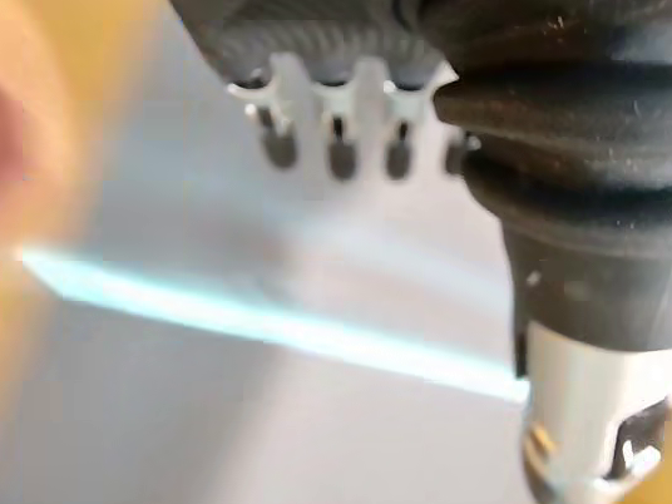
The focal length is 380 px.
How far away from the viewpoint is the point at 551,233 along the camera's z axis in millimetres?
64

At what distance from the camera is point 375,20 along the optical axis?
82 millimetres

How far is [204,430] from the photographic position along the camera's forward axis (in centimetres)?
48.5

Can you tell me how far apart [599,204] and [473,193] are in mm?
26

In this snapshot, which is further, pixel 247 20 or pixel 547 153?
pixel 247 20

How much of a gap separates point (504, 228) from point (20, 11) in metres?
0.311

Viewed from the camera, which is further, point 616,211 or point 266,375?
point 266,375

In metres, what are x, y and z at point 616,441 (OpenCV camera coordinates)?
(0.067, 0.046, 0.088)

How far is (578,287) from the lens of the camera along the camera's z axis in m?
0.070

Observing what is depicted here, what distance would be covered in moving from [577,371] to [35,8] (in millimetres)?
345

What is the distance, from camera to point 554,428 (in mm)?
94

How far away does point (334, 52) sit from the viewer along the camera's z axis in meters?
0.097

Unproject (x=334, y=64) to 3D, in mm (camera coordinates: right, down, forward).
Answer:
(0, -51, 103)

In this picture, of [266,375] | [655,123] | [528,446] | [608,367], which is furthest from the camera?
[266,375]

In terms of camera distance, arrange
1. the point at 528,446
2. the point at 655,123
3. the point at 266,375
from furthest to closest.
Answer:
the point at 266,375 > the point at 528,446 > the point at 655,123

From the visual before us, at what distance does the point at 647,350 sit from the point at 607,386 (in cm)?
1.2

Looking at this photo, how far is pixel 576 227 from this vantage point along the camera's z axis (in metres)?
0.060

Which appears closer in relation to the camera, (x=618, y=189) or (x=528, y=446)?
(x=618, y=189)

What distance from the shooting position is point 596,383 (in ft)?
0.258

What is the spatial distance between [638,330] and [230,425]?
50.7 centimetres

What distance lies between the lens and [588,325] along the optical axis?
7.3 cm

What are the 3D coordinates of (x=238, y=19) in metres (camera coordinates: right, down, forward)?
(-0.022, -0.052, 0.086)

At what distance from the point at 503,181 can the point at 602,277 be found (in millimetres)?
25
